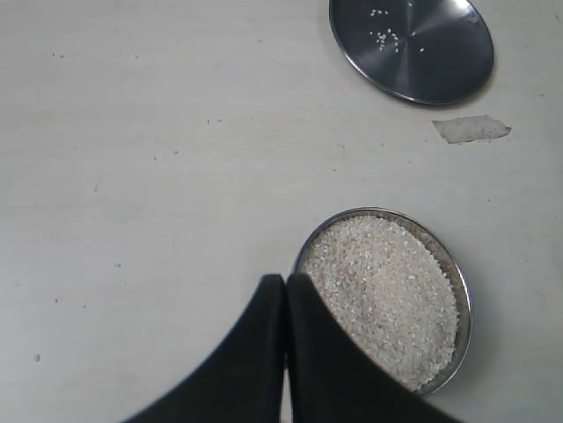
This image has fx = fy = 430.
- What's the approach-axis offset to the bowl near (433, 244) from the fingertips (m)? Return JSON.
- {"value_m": 0.216}
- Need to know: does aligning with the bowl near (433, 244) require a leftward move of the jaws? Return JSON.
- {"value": false}
